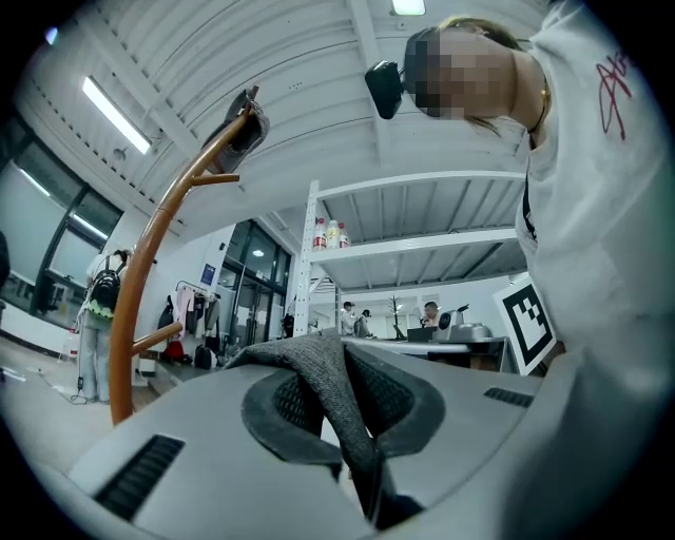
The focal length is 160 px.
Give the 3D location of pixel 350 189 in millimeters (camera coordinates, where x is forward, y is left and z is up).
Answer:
(832, -77, 454)

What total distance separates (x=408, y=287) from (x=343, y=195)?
0.78 metres

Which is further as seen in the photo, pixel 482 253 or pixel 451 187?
pixel 451 187

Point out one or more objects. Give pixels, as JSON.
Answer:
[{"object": "rack", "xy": [124, 315]}]

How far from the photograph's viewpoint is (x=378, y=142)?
1267 mm

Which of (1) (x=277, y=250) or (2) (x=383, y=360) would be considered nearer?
(2) (x=383, y=360)

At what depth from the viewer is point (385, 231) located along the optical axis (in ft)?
4.02

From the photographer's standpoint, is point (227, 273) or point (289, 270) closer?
point (227, 273)

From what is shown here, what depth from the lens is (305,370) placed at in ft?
0.25

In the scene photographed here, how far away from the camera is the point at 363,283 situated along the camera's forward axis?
108.9 centimetres

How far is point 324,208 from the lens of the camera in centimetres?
96.9

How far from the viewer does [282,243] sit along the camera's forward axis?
6.03 metres

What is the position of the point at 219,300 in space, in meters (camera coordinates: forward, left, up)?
(3.121, 2.661, -0.678)

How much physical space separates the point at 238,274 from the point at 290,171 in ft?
12.32

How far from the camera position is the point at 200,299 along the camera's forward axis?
265.2 cm

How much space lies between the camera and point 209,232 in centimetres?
239.0

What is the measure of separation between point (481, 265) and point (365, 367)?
1.11m

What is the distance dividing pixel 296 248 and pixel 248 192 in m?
4.46
